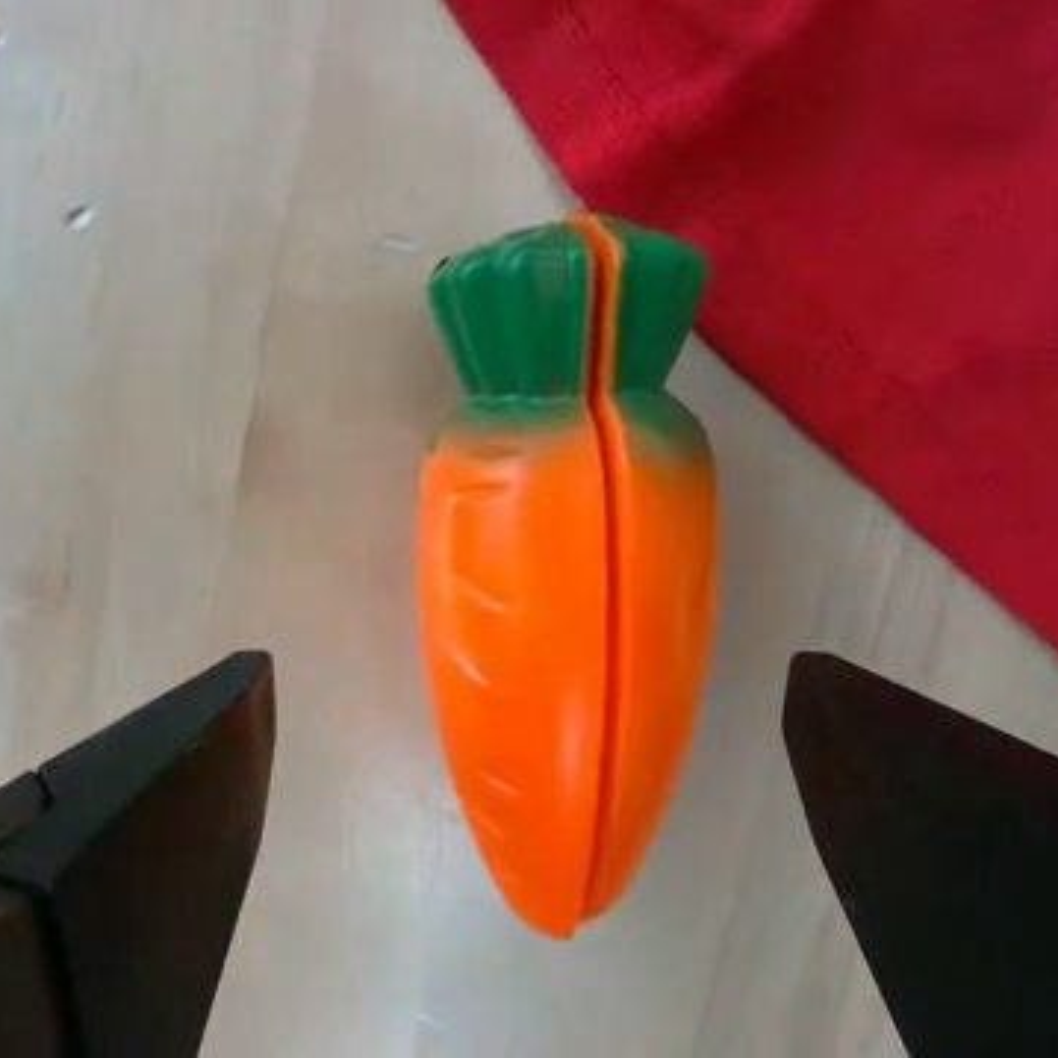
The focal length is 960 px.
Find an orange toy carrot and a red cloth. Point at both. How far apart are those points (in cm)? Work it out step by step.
Orange toy carrot: at (570, 484), depth ≈ 10.8 cm
Red cloth: at (1035, 204), depth ≈ 13.8 cm
Difference in the image plane ≈ 8.3 cm
Depth difference = 13.8 − 10.8 = 3.0 cm
Total distance = √(difference in the image plane² + depth difference²) = √(8.3² + 3.0²) = 8.8 cm
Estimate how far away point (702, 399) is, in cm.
14.4
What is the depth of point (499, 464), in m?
0.112
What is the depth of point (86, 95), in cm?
13.3
